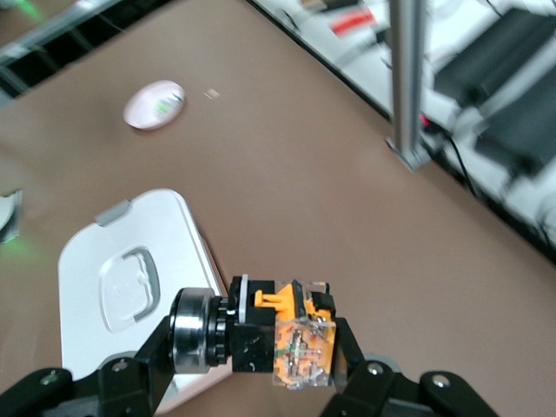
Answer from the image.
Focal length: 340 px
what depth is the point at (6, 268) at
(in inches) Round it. About 33 inches.
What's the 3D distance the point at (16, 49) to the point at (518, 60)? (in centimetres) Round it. I get 220 centimetres.
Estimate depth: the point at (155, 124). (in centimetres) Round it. About 95 centimetres from the camera.
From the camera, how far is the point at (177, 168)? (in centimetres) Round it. About 83 centimetres from the camera.
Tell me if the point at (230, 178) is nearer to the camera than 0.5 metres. No
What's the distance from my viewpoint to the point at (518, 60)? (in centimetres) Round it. Looks like 66 centimetres.
